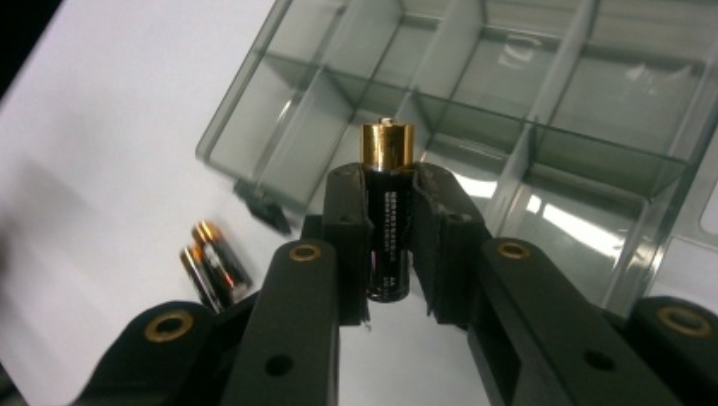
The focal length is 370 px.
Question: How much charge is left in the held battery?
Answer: Can't tell from the photo.

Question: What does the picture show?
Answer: A black gripper holds a black and gold battery above a white surface, with two more batteries lying to the left and a clear compartment box behind.

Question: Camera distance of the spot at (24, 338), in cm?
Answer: roughly 27.8 centimetres

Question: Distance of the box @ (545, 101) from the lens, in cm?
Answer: roughly 13.7 centimetres

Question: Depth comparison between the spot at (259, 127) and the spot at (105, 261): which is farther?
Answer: the spot at (105, 261)

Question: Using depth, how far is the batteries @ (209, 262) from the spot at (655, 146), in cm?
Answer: roughly 21.7 centimetres

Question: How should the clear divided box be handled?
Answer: Keep it level and grip its outer walls.

